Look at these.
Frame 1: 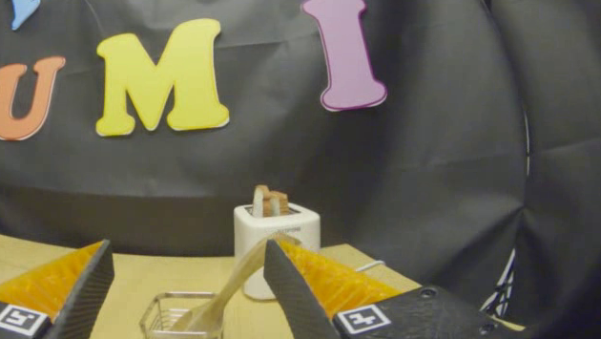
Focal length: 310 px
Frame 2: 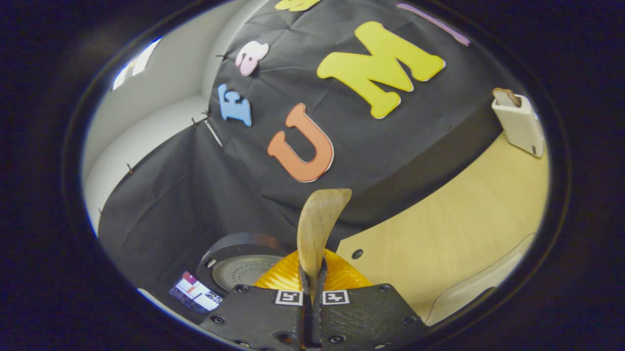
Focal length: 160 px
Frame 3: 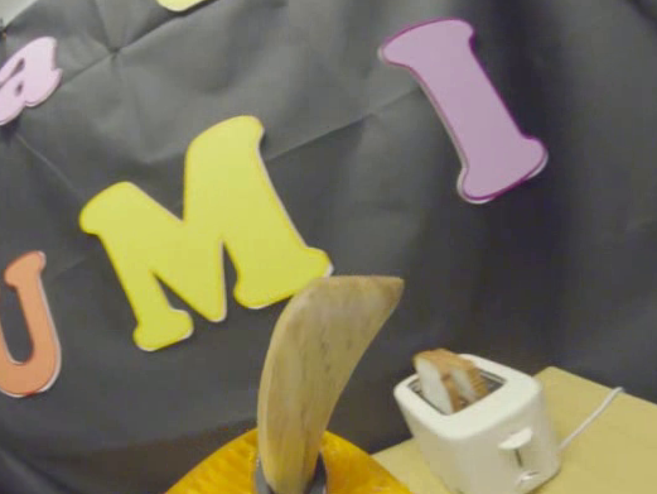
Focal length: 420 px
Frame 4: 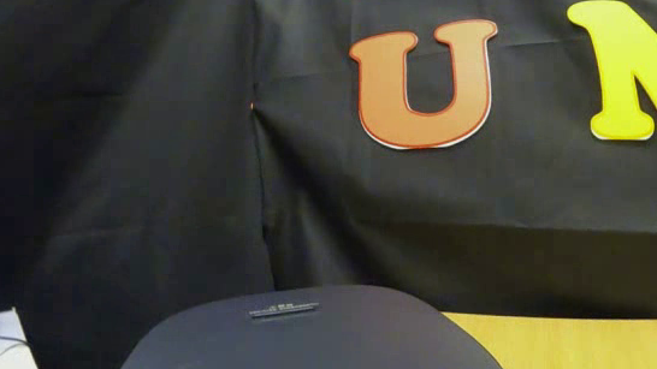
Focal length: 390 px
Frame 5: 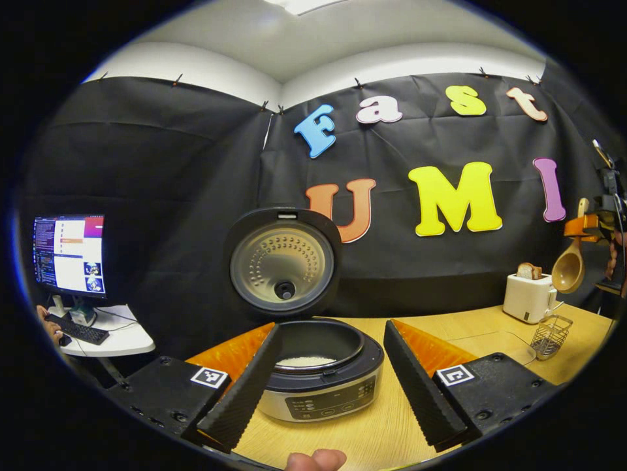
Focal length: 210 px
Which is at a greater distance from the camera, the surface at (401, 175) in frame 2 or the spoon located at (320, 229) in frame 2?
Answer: the surface at (401, 175) in frame 2
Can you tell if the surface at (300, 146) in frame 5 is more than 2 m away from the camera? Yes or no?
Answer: no
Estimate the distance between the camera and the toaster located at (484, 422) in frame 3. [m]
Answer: roughly 0.361 m
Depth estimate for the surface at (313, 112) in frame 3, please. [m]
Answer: roughly 0.577 m
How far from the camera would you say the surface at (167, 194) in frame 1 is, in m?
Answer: roughly 0.669 m
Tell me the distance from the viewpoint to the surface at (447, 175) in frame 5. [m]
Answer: roughly 0.592 m
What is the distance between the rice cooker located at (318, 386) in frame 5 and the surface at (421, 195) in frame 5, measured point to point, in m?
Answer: roughly 0.697 m
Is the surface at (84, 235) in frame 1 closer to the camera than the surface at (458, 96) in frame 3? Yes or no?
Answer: no
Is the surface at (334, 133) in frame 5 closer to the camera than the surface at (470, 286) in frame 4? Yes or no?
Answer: no
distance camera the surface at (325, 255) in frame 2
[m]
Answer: roughly 0.118 m
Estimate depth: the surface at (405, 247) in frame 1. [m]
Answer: roughly 0.688 m
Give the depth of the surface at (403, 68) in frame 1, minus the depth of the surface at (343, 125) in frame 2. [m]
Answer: 0.153 m
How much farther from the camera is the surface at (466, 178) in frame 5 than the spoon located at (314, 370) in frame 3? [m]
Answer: 0.454 m
